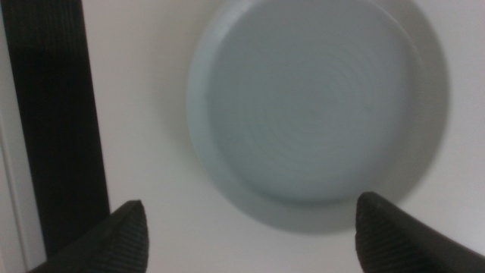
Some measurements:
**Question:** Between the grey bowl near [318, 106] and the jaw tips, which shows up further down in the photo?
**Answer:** the jaw tips

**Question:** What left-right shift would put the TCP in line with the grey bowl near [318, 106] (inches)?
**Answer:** right by 2.1 inches

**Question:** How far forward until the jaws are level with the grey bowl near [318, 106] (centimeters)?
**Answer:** approx. 14.6 centimeters

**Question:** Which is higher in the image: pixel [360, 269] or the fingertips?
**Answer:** the fingertips

